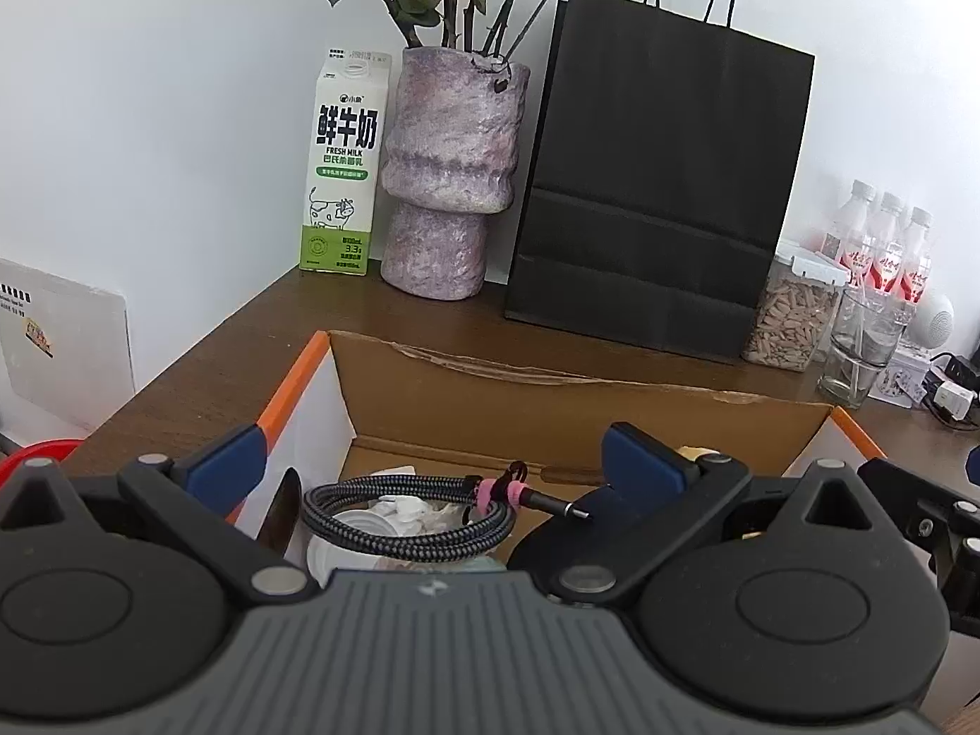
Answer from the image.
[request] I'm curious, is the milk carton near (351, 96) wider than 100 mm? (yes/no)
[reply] No
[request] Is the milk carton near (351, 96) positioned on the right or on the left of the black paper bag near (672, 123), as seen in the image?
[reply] left
